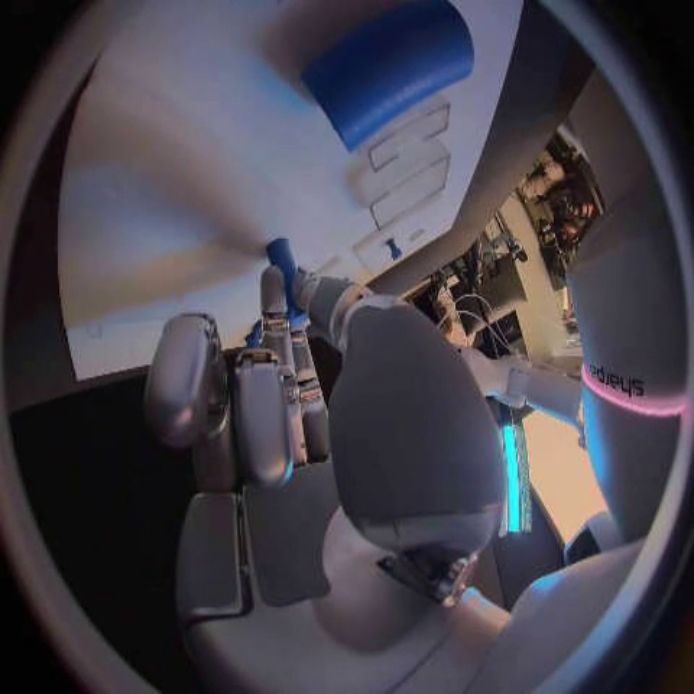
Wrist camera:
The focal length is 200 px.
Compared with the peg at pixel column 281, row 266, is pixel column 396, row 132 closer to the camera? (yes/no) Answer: Yes.
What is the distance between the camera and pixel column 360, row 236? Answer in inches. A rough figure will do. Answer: 7 inches.
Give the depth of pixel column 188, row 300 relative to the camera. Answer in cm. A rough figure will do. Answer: 12 centimetres.
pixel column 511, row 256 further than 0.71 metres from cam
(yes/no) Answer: Yes.
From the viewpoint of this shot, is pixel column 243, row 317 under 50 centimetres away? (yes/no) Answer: Yes.
